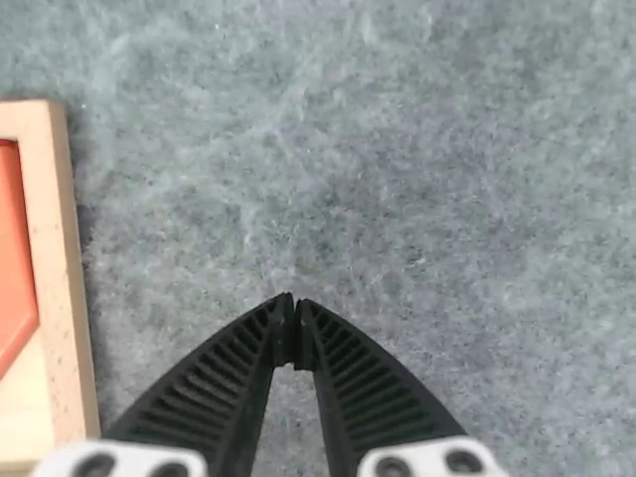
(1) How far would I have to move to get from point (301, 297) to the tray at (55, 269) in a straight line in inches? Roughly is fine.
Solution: roughly 3 inches
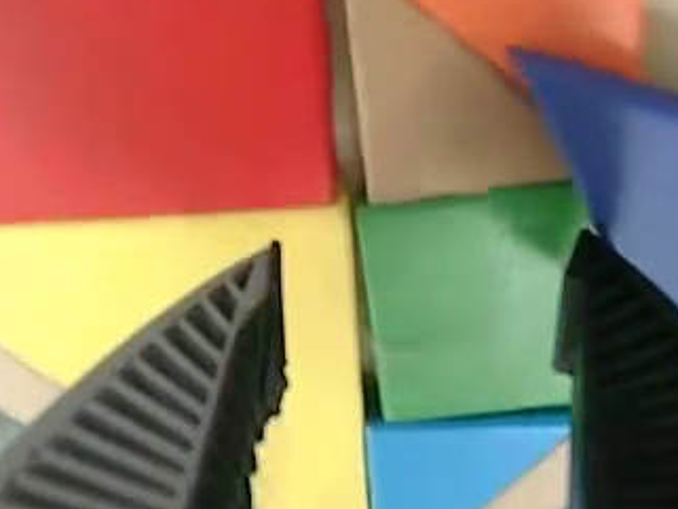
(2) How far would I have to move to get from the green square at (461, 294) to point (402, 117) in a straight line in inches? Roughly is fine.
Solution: roughly 1 inch
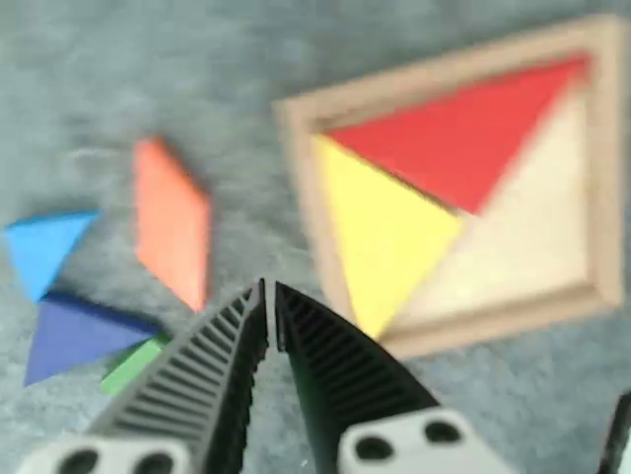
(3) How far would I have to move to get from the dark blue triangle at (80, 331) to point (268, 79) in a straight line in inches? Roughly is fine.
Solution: roughly 5 inches
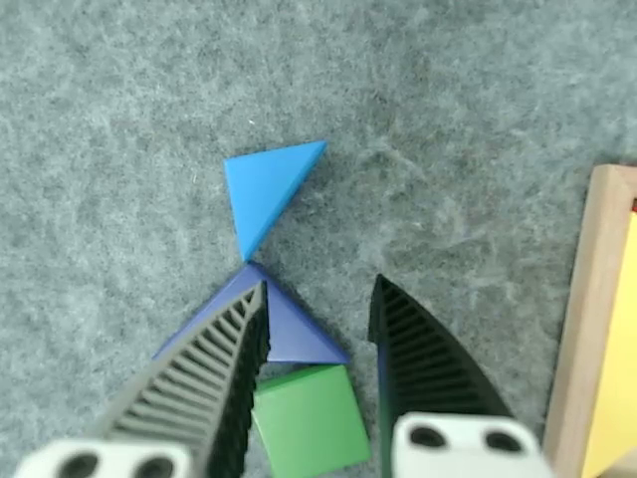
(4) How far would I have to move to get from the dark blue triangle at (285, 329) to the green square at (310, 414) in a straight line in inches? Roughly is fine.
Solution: roughly 1 inch
